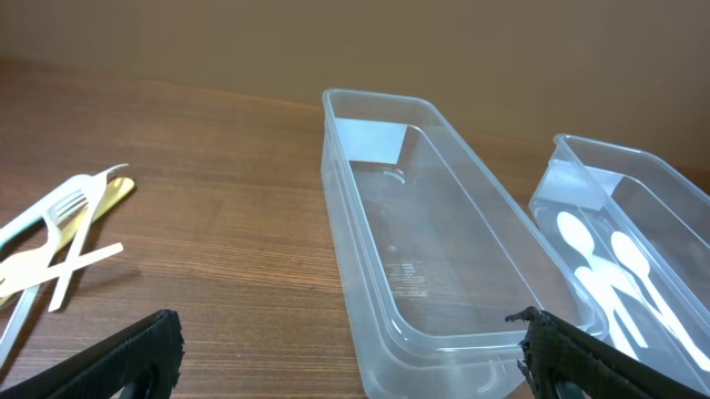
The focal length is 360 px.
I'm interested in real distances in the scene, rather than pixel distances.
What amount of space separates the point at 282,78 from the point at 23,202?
37.3 centimetres

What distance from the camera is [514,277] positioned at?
0.28 metres

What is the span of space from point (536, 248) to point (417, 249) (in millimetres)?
130

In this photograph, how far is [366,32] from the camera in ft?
1.76

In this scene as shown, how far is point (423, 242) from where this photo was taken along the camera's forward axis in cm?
37.3

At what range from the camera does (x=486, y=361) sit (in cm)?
19.3

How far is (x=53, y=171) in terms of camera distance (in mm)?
356

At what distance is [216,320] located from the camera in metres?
0.26

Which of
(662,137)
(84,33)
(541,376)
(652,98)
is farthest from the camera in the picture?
(662,137)

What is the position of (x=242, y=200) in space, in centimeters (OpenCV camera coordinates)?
(-11.8, -0.1, 37.5)

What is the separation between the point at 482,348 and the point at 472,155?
0.654ft

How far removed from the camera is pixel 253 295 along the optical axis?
286 mm

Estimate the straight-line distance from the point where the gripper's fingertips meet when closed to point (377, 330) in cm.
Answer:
10.4

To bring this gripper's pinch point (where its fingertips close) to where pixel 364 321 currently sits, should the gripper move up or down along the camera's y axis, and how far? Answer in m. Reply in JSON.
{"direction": "down", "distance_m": 0.046}

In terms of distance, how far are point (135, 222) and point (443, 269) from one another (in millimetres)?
288

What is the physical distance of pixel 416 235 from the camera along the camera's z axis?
1.245 ft

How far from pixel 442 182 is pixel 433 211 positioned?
0.04 meters

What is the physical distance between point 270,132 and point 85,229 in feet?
0.85

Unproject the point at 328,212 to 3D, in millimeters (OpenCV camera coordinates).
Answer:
(-28, 12, 382)

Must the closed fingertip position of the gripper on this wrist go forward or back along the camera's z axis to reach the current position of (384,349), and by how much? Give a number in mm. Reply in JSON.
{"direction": "forward", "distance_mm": 96}

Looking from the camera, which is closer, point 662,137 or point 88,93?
point 88,93

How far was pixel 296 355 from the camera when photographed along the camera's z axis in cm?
25.3

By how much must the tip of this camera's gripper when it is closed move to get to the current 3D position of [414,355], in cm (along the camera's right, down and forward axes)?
(3.0, 4.3, 8.2)

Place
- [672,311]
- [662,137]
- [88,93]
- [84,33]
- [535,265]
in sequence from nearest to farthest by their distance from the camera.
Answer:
[535,265] → [672,311] → [88,93] → [84,33] → [662,137]

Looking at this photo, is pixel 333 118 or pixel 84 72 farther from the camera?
pixel 84 72

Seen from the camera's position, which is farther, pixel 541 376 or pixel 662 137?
pixel 662 137

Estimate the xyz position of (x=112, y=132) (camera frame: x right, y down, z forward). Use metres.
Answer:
(-0.292, -0.082, 0.429)
